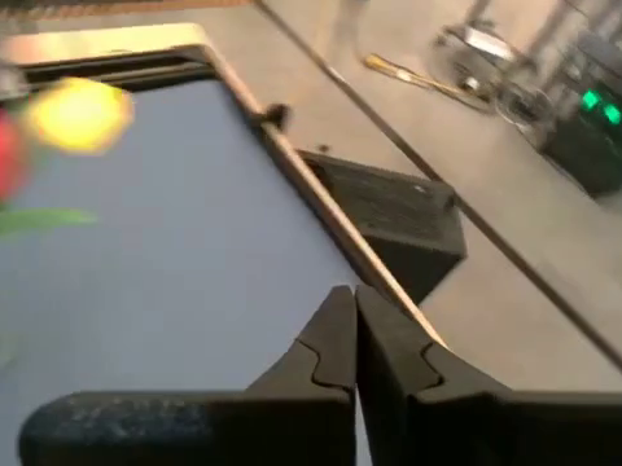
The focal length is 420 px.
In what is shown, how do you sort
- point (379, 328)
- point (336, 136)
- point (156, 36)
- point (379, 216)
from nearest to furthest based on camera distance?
point (379, 328)
point (156, 36)
point (379, 216)
point (336, 136)

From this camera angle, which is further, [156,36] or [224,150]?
[156,36]

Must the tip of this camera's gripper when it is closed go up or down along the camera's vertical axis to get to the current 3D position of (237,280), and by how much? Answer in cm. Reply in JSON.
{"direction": "down", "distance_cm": 4.0}

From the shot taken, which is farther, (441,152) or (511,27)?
(511,27)

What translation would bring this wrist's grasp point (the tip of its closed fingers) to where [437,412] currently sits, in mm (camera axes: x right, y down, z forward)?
(4, 3, -58)

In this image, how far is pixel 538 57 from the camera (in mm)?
3269

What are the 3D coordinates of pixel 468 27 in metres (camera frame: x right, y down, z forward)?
(1.260, -1.644, 3.340)

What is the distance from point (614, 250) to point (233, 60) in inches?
95.48

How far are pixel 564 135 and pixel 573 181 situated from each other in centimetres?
30.8

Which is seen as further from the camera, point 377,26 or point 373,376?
point 377,26

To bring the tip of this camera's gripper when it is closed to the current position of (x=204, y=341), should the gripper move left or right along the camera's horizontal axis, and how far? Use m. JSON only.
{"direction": "left", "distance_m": 0.131}

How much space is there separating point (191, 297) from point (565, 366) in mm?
1736

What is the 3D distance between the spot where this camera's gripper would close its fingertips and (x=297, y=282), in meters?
0.437

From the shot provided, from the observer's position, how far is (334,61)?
2823 mm

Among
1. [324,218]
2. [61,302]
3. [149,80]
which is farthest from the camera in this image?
[149,80]

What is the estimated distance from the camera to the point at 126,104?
0.663 m

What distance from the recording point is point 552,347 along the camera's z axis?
172.5cm

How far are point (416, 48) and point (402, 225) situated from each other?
2.678m

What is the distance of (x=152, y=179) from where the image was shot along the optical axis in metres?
0.585

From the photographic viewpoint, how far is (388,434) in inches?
2.78

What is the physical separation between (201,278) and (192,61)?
44.7 cm

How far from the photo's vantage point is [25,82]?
622mm

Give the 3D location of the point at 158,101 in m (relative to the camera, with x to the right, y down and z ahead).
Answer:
(-0.249, -0.214, 0.686)

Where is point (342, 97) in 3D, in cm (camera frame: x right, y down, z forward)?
(19.5, -83.3, 258.8)

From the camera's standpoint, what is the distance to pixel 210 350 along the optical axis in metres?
0.463

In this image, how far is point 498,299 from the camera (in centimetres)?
181.7

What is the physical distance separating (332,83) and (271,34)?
23.62 inches
